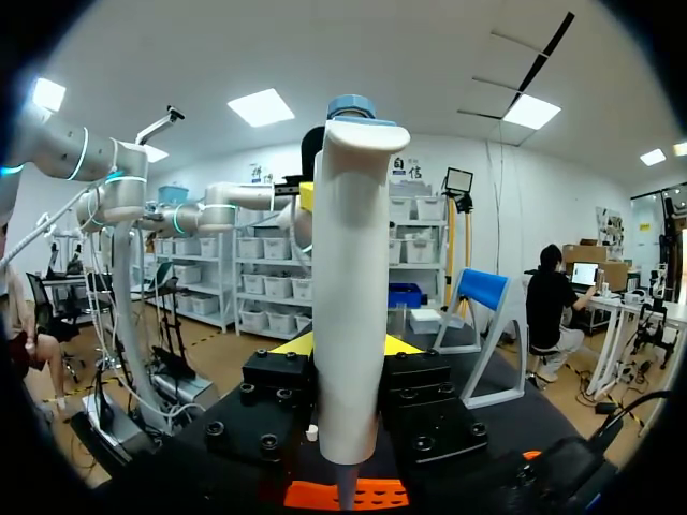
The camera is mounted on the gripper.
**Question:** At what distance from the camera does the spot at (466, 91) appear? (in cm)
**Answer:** 159.8

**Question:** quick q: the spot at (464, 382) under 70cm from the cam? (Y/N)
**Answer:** Y

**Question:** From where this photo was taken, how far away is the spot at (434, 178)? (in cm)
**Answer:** 258.7

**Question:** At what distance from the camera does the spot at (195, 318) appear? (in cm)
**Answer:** 258.2

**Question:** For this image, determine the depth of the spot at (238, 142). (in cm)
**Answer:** 281.5

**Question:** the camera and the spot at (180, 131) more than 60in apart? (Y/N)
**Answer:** Y

